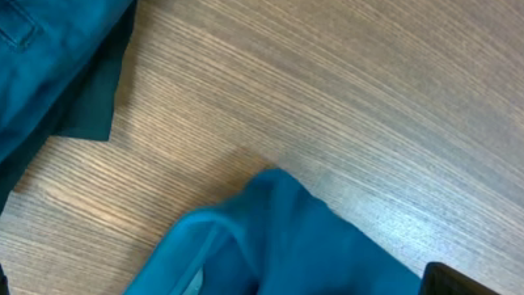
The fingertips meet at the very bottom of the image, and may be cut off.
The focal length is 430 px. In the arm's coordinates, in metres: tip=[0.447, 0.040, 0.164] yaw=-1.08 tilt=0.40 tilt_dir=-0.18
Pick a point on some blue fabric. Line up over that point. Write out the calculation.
Blue fabric: pixel (261, 232)
Going straight down, the gripper lands at: (143, 146)
Offset right in the image ≈ 0.068 m
Offset up in the image ≈ -0.051 m
Image right, in the arm's axes = (cos(yaw), sin(yaw)) = (cos(-1.08), sin(-1.08)) = (0.471, -0.882)
Image up, in the arm's axes = (-sin(yaw), cos(yaw)) = (0.882, 0.471)
Move = offset right * image right + offset up * image up = 0.068 * (0.471, -0.882) + (-0.051) * (0.882, 0.471) = (-0.013, -0.084) m
Target = tip + move = (0.447, 0.040) + (-0.013, -0.084) = (0.434, -0.044) m
Length of the move = sqrt((-0.013)^2 + (-0.084)^2) = 0.085 m
Lined up before moving (within 0.02 m)? 0.085 >= 0.02, so no
